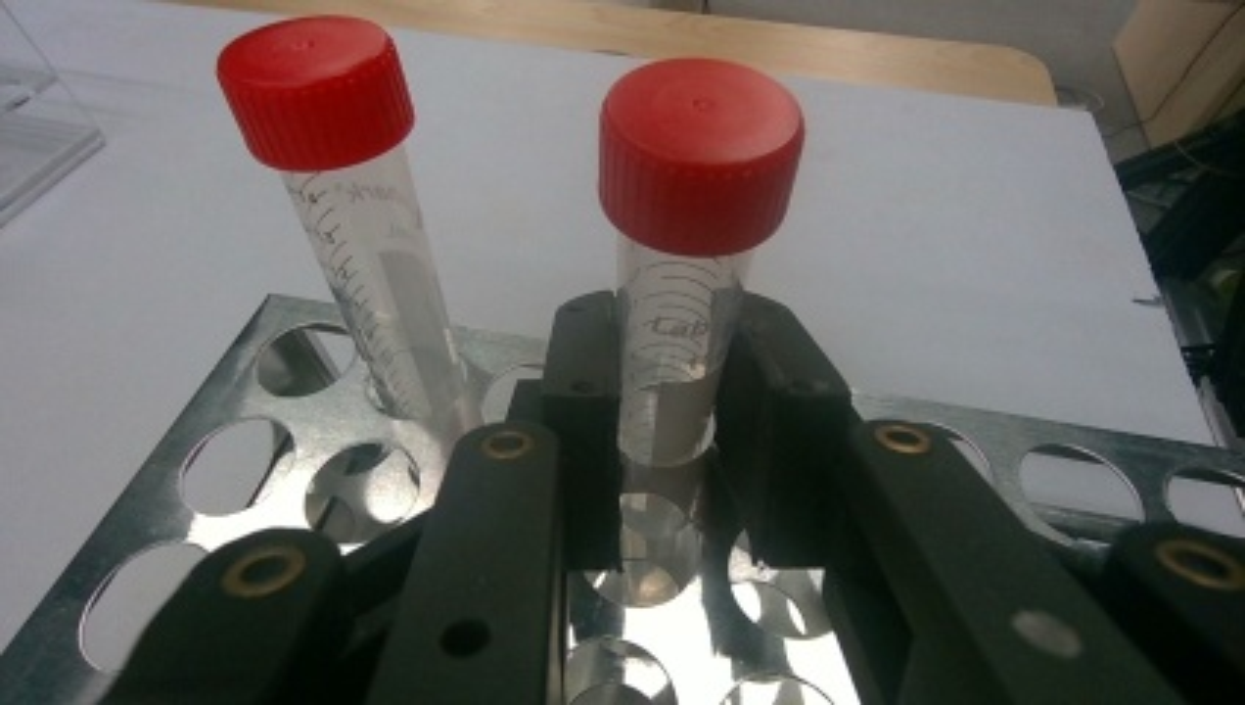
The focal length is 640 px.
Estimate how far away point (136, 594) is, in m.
0.168
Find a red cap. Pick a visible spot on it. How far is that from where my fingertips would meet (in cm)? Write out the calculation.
Where the fingertips would meet: pixel (672, 389), depth ≈ 11.2 cm
Red cap: pixel (309, 71), depth ≈ 7.3 cm
Forward = object depth − fingertip depth = 7.3 − 11.2 = -3.9 cm
Right of the fingertips ≈ -4.5 cm
Down from the fingertips ≈ -3.9 cm
Total distance = √(forward² + right² + down²) = √((-3.9)² + (-4.5)² + (-3.9)²) = 7.1 cm
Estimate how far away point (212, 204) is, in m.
0.265
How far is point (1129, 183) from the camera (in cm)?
112.4
